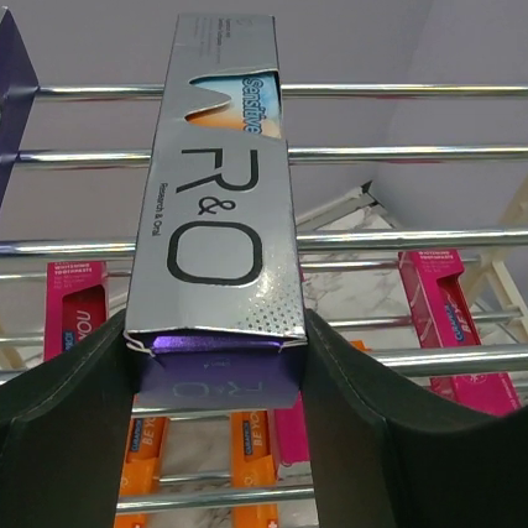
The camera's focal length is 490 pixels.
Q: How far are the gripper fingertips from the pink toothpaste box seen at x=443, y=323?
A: ~23 centimetres
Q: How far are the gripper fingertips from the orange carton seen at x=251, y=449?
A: ~32 centimetres
